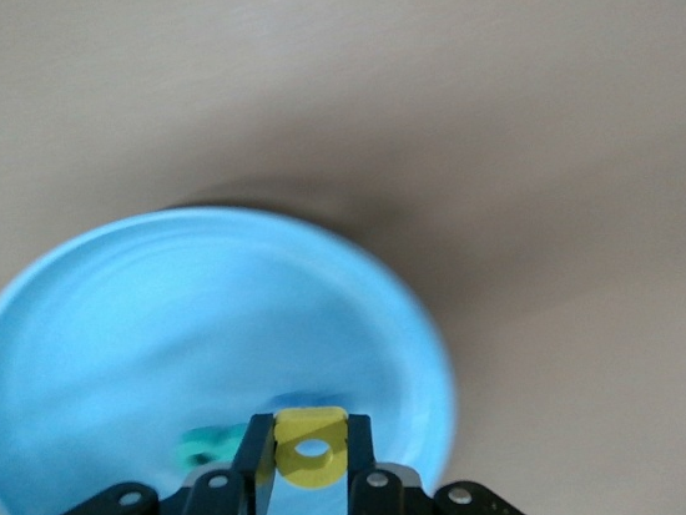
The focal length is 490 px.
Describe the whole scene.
A round, light blue plate or shallow dish sits on a plain beige surface, with a soft shadow beside it. At the bottom of the photo, a black gripper holds a yellow piece with a hole through it. A green piece is partly visible behind the gripper, over the blue dish.
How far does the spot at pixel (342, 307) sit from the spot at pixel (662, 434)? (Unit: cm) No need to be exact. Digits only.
19
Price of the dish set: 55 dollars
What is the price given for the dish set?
55 dollars
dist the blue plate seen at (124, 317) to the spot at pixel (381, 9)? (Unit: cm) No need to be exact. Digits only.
16
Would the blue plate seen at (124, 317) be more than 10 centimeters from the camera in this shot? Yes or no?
yes
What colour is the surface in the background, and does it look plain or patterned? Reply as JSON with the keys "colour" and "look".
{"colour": "beige", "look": "plain"}
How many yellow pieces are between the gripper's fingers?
There is one yellow piece between the fingers.
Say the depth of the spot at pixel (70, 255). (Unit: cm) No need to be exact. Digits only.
17
